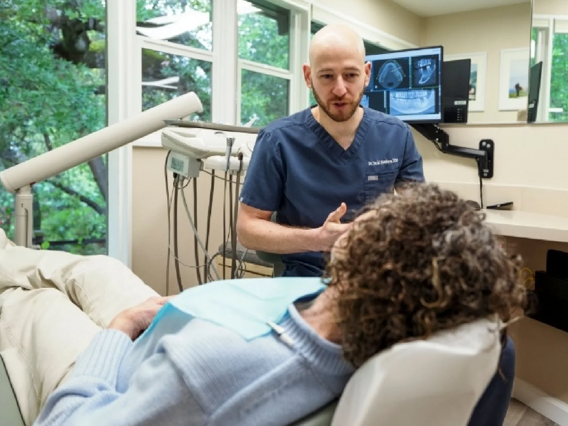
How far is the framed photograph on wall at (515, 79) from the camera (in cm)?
246.9
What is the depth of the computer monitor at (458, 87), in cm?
257.0
